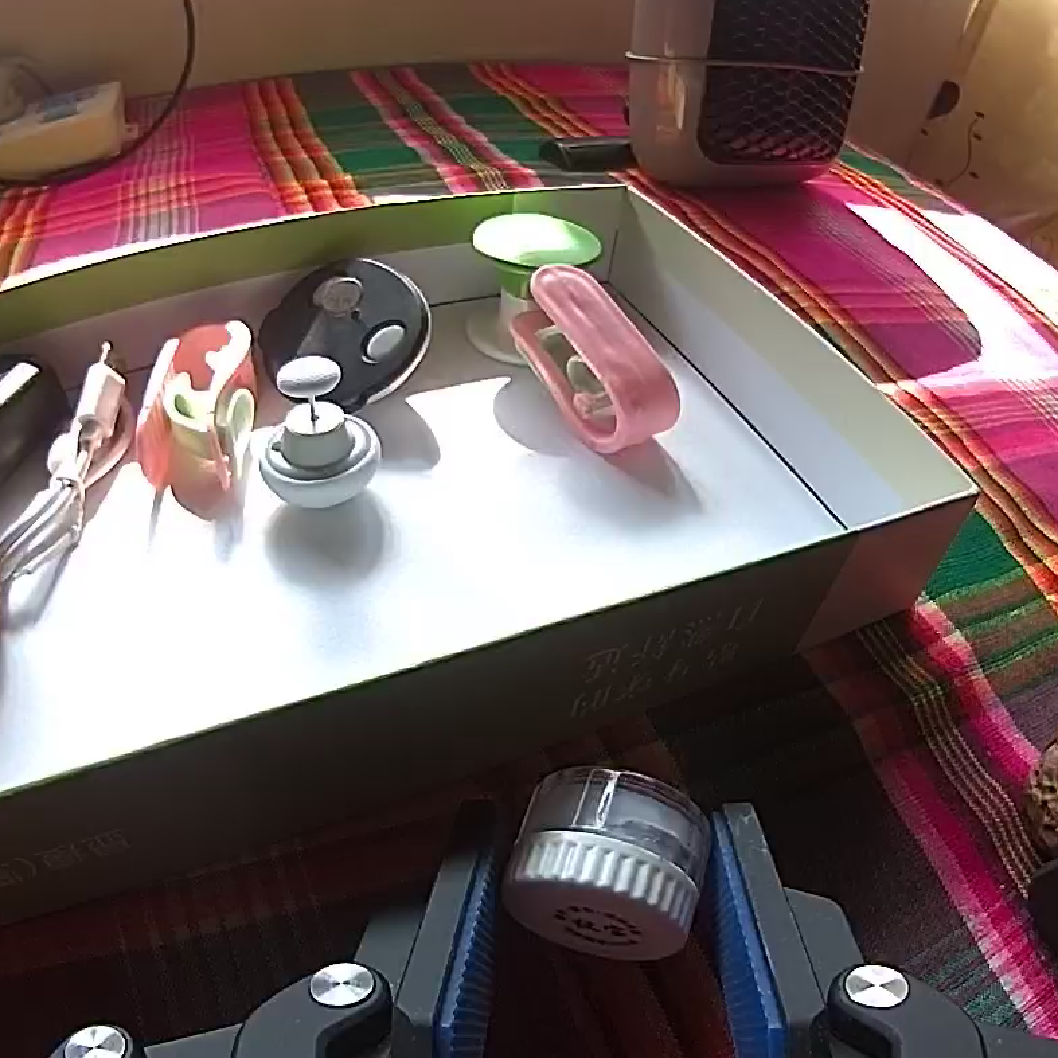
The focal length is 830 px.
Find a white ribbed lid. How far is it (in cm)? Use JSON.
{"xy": [585, 891], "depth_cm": 10.3}
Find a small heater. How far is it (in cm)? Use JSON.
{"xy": [749, 6], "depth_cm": 26.0}
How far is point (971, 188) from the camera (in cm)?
64.9
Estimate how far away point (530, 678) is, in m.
0.120
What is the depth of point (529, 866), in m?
0.106
